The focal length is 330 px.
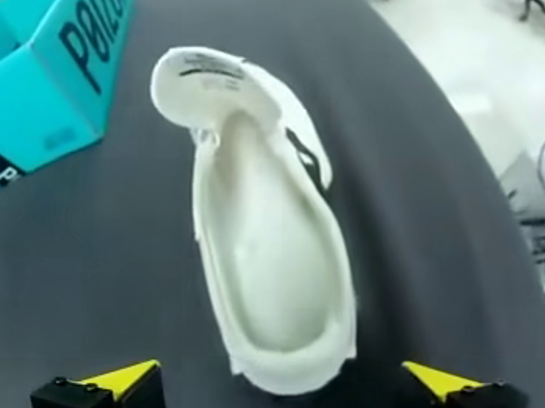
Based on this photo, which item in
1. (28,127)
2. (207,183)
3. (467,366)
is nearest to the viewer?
(207,183)

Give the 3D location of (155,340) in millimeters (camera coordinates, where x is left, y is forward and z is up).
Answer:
(97, 243, -109)

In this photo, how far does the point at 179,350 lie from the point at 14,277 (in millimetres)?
225

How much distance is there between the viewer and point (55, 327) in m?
0.254

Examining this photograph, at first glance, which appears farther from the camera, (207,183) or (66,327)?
(66,327)

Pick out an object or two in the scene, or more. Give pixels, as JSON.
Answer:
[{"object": "shoe", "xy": [268, 235]}]

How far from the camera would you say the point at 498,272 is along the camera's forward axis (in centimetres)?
23.9

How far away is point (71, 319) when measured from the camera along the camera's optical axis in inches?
10.11

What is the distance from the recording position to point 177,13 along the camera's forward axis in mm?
464

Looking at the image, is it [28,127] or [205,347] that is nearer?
[205,347]

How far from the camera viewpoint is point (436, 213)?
0.269 meters

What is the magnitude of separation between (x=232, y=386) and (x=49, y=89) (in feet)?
1.050

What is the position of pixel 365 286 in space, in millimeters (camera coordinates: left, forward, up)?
(-73, 247, -64)

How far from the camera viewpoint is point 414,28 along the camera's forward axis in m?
1.571

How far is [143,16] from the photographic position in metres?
0.479

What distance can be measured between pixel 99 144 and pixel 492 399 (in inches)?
15.96

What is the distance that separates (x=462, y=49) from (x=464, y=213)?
1.739 metres

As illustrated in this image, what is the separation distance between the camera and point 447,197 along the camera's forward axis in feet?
0.905
